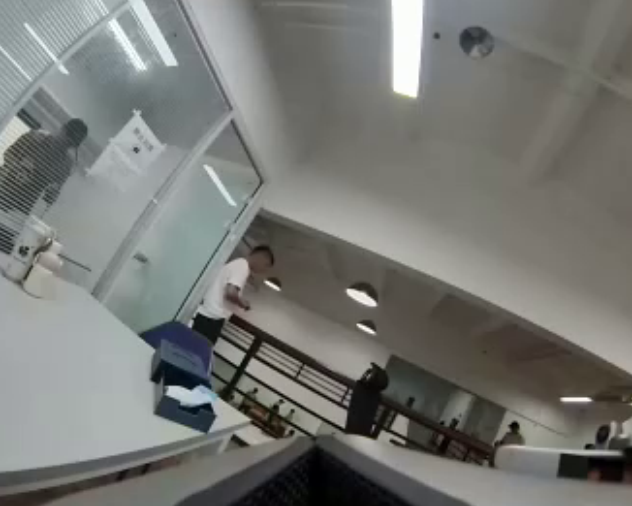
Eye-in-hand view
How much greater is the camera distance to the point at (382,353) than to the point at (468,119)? 2.58 m
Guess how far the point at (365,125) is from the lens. 3.35 m
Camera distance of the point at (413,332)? 5.62 m
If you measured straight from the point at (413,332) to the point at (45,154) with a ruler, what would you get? 5.99 m
